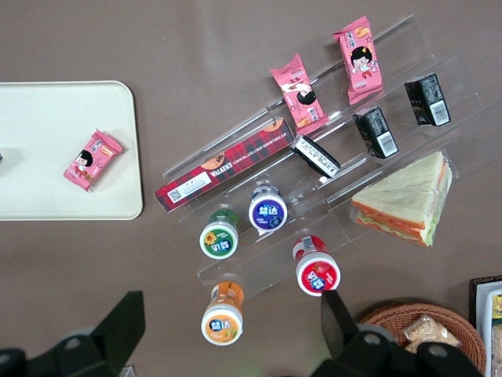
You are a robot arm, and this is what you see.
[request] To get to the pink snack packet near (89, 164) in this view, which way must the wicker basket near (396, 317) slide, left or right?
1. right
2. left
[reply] 2
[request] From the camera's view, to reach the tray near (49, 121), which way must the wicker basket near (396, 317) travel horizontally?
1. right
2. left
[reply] 2
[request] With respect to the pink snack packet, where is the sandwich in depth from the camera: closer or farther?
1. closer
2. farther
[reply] 1
